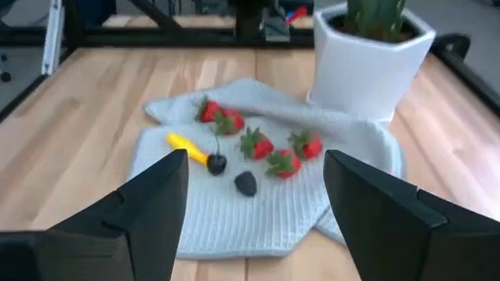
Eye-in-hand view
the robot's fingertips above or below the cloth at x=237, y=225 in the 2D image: above
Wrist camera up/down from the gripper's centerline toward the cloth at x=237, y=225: down
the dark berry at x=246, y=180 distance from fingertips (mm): 247
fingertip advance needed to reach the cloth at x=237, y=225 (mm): 159
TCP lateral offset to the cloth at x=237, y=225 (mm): left 7
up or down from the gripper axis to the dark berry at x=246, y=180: down
